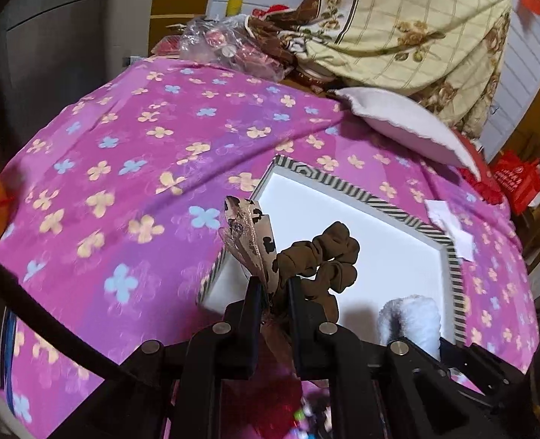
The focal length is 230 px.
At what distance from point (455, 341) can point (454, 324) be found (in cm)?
2.7

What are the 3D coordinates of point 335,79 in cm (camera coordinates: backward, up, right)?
(-69.3, 49.8, 22.9)

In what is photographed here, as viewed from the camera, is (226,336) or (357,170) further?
(357,170)

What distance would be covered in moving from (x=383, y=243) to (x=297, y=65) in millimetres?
696

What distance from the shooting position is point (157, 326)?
185 millimetres

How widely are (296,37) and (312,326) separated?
0.888 meters

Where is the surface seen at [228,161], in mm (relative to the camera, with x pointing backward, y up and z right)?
(-312, 80, -58)

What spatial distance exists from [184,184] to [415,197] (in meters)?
0.429

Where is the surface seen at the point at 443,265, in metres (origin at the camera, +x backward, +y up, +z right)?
(-0.304, -0.076, 0.290)

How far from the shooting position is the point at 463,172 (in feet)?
1.870

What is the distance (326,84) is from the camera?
708 millimetres

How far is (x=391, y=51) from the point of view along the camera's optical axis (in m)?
0.629

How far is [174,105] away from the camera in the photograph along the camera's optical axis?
0.410 m

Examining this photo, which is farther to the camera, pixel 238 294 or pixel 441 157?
pixel 441 157

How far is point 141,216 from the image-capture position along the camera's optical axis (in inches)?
9.56

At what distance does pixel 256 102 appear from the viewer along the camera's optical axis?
18.79 inches

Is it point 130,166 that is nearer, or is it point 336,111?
point 130,166

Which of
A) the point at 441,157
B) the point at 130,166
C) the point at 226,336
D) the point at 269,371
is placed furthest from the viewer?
the point at 441,157

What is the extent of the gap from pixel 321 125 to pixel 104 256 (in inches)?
17.87

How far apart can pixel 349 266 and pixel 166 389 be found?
0.421ft

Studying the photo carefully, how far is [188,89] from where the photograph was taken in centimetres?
45.5

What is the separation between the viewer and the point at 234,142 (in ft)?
1.139

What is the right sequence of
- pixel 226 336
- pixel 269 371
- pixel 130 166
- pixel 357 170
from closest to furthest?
pixel 226 336, pixel 269 371, pixel 130 166, pixel 357 170
